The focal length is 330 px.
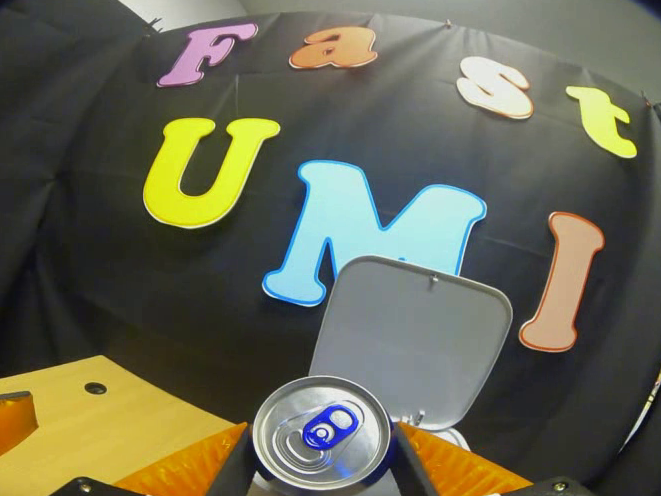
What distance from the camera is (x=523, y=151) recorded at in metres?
0.540

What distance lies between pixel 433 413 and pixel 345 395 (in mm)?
230

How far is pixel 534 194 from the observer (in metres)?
0.517

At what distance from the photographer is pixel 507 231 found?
0.512 meters

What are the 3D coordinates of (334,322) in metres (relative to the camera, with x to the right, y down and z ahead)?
(0.004, 0.086, 0.315)

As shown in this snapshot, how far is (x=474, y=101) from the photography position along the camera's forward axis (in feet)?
1.915

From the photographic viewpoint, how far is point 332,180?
572 mm

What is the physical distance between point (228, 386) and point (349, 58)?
2.972 feet

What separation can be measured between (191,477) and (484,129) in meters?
0.715

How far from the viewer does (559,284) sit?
0.486 m

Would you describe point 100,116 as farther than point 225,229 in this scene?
Yes

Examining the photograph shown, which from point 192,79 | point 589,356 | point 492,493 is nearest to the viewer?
point 492,493

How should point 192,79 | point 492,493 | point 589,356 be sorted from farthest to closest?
1. point 192,79
2. point 589,356
3. point 492,493

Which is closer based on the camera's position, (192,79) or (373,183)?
(373,183)

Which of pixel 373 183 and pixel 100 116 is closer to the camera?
pixel 373 183

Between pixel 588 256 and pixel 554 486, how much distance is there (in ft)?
2.036

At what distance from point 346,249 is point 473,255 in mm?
222

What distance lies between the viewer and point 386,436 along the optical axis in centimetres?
11.4

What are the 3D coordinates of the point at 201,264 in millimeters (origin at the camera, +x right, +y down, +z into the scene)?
(-260, 32, 605)

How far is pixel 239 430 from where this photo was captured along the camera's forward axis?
0.121 metres

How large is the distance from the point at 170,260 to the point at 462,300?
22.64 inches

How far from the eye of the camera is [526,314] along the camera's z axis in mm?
493

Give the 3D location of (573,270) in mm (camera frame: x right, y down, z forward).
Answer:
(469, 27, 484)
